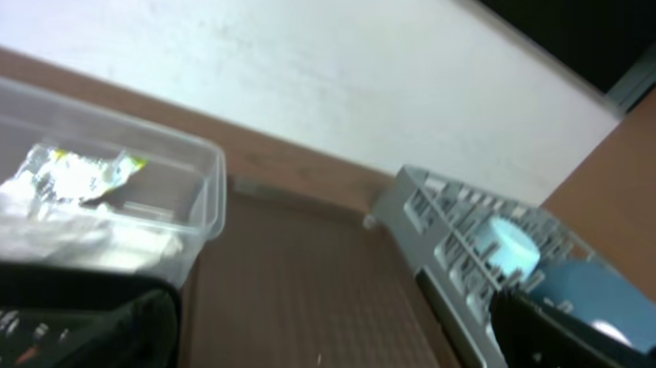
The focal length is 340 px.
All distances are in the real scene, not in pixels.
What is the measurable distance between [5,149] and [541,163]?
104.4 cm

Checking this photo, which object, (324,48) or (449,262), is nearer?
(449,262)

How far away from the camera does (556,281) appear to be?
0.513 m

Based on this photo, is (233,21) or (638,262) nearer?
(233,21)

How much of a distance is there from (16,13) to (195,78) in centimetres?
22.9

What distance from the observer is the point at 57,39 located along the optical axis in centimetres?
48.3

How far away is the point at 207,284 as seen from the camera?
32.7 centimetres

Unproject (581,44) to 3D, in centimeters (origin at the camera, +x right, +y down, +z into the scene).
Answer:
(54.0, -29.7, 71.6)

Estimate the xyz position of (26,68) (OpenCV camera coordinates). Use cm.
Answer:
(-40.8, -15.6, 46.4)

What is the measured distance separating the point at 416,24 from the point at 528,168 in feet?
1.760

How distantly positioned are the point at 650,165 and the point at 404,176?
69.3cm

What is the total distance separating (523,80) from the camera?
2.390ft

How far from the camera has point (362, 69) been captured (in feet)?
2.046

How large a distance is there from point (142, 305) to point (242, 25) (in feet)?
1.754

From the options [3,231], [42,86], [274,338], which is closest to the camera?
[3,231]

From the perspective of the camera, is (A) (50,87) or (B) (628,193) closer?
(A) (50,87)

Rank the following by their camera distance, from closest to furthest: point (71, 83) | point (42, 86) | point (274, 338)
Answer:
point (274, 338)
point (42, 86)
point (71, 83)

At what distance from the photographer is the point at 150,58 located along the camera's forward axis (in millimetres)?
526

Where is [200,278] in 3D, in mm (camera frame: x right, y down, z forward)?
(-122, 91, 328)

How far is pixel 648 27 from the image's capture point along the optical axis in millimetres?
737

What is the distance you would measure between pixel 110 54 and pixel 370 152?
49.1 cm

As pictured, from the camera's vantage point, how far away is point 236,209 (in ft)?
1.427

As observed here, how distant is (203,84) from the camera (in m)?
0.569
